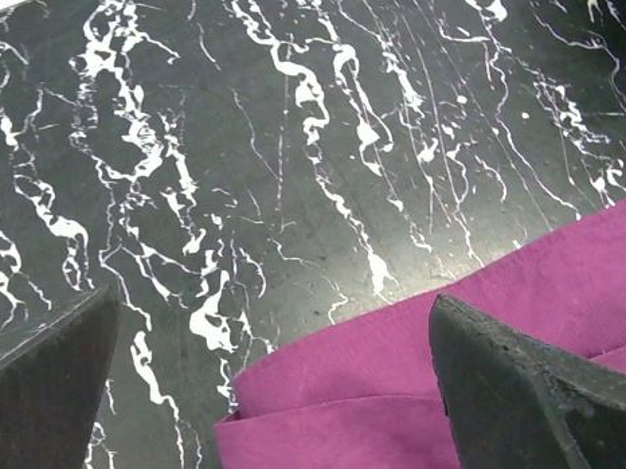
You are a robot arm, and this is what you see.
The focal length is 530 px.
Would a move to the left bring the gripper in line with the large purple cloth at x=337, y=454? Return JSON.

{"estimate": false}

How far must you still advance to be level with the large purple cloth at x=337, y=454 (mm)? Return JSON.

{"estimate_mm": 7}

